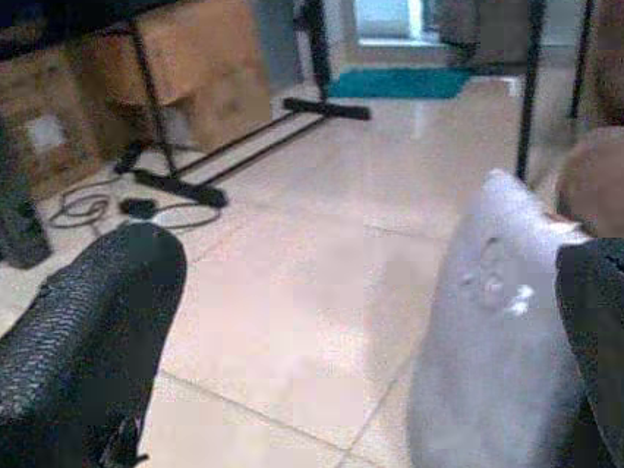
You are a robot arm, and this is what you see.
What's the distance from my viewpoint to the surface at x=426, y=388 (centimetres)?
69.9 centimetres
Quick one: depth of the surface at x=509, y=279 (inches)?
22.7 inches
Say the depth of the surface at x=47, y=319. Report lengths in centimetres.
6.8 centimetres
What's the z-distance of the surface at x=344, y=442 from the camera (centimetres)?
82.1 centimetres
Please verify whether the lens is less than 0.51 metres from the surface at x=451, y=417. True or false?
false
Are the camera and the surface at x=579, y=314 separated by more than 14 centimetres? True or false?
false
